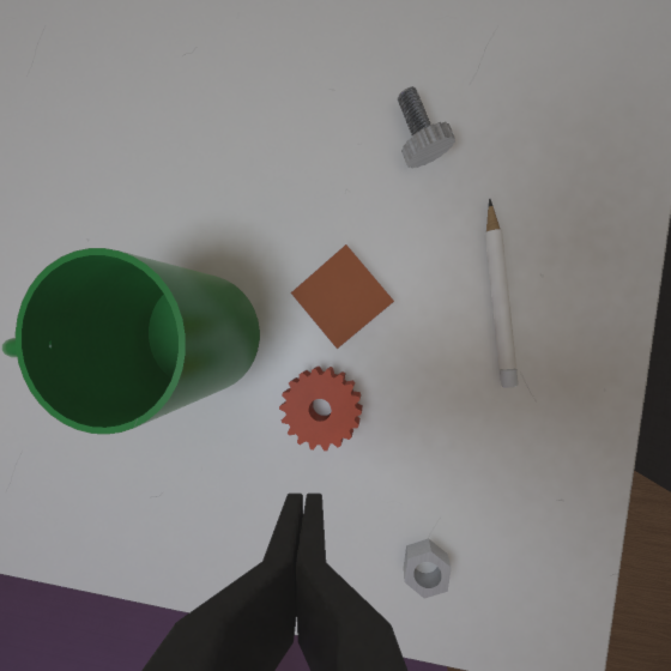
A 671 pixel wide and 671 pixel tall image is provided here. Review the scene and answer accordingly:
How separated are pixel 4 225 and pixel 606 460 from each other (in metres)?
0.43

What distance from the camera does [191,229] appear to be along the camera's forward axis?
247 mm

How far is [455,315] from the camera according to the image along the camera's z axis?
0.748 feet

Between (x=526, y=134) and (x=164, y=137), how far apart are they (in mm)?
227

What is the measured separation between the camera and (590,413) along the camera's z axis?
0.723 ft

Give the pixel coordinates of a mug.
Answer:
(128, 338)

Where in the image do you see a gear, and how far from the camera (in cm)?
(315, 422), 22.7 cm

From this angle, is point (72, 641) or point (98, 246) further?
point (72, 641)

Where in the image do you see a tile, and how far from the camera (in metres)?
[342, 296], 0.231 metres

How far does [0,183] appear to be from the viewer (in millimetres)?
264

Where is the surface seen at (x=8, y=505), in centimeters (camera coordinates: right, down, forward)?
(-24.0, 12.5, 27.4)

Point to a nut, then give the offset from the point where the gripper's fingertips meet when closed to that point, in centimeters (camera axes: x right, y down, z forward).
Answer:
[431,579], offset (6.8, 9.5, 12.2)

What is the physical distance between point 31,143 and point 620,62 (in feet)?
1.23

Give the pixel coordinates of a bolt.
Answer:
(425, 138)

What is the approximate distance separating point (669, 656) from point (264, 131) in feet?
5.64

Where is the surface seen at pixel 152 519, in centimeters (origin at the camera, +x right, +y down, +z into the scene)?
(-12.7, 12.8, 26.0)

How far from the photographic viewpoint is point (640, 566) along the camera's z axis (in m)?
1.10

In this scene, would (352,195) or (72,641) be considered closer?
(352,195)

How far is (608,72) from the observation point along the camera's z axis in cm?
21.2

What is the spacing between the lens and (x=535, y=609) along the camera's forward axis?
9.02 inches

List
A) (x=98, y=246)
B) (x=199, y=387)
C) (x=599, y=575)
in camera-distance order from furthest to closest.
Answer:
(x=98, y=246), (x=599, y=575), (x=199, y=387)

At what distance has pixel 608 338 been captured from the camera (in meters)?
0.22
